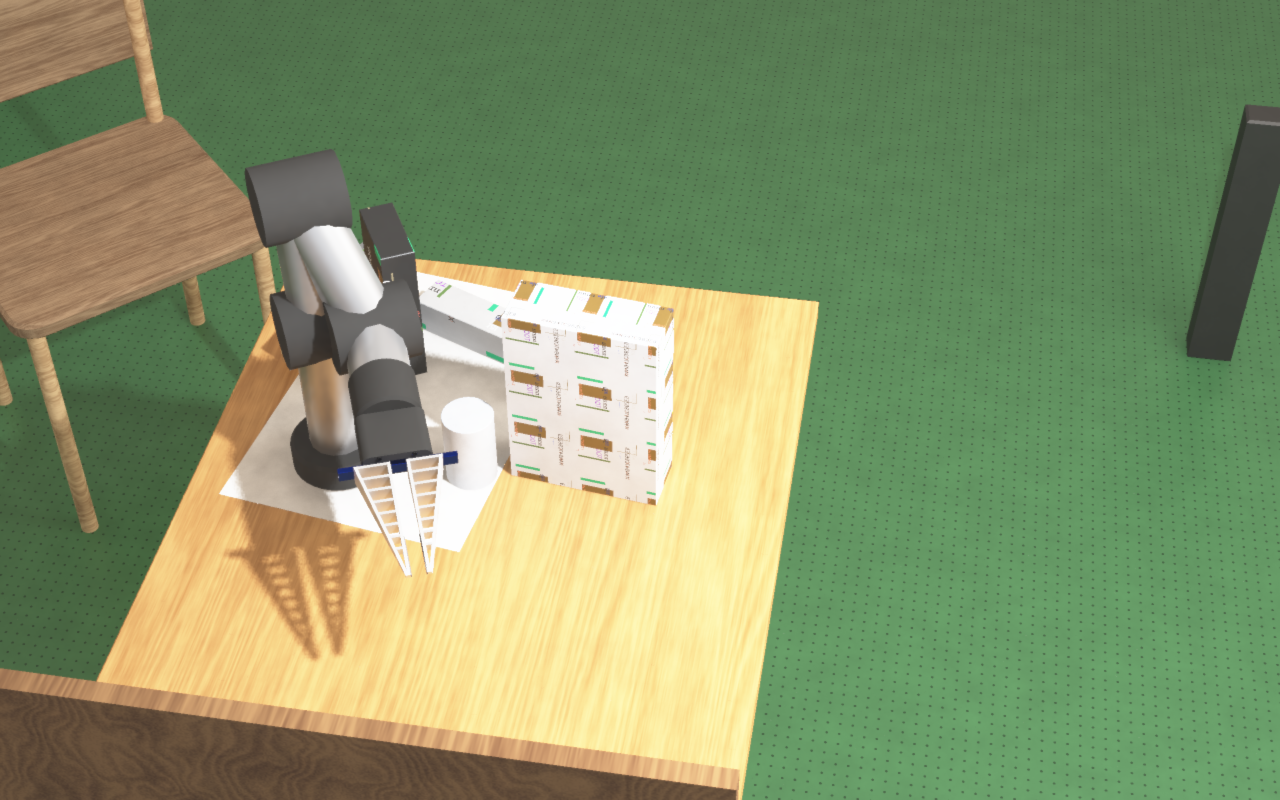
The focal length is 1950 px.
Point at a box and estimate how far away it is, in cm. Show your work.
Pixel: (589, 390)
Endpoints: (505, 376), (672, 408)
Span in pixels = sqrt((672 - 505)**2 + (408 - 376)**2) = 170 px
True span ~ 17.6 cm
Depth = focal length * true span / span in pixels = 1950 * 17.6 / 170 = 201.9 cm
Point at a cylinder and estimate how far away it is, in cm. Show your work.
Pixel: (470, 442)
Endpoints: (465, 397), (472, 489)
Span in pixels = sqrt((472 - 465)**2 + (489 - 397)**2) = 92 px
True span ~ 10.0 cm
Depth = focal length * true span / span in pixels = 1950 * 10.0 / 92 = 212.0 cm
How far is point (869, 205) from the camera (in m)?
3.912
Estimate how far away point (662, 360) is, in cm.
196.4
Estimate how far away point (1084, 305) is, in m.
3.684
